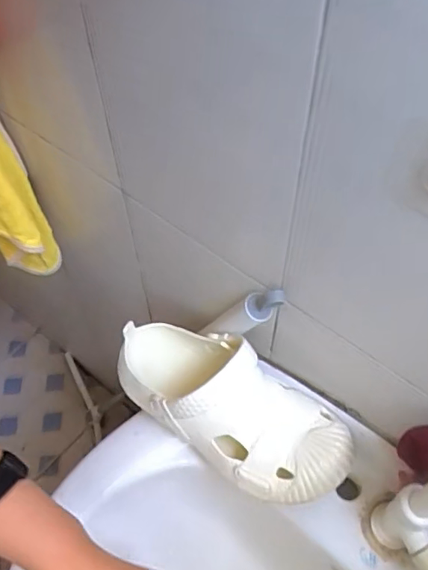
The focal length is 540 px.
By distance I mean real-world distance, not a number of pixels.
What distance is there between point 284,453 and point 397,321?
0.534 ft

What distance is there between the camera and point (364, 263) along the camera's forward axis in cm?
39.5

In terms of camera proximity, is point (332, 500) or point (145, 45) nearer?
point (145, 45)

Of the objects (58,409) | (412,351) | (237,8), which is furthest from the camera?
(58,409)

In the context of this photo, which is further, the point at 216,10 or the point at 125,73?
the point at 125,73

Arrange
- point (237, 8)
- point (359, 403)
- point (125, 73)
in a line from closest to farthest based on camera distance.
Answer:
1. point (237, 8)
2. point (125, 73)
3. point (359, 403)

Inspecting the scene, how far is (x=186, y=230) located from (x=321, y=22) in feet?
0.835

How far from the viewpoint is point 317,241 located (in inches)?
16.19

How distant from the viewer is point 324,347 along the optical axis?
0.494 meters

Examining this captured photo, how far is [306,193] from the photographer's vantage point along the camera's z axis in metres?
0.392

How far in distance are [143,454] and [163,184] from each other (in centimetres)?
26.9

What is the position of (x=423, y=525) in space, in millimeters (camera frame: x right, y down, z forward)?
(171, 196, 430)

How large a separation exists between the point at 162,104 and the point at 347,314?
24.3 cm

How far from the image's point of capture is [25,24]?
0.534 meters

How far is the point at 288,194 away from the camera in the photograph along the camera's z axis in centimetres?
42.2

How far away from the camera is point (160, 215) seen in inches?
21.07

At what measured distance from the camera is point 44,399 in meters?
1.320

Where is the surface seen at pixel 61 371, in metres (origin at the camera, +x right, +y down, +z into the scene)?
(-0.364, 0.209, 1.327)

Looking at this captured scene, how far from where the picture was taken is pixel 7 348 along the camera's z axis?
4.521 feet

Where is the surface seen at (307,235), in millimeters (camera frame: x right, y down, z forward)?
(73, -38, 418)

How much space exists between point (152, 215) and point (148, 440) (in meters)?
0.229

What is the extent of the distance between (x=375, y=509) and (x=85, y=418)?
0.871 meters

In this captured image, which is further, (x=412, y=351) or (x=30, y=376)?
(x=30, y=376)
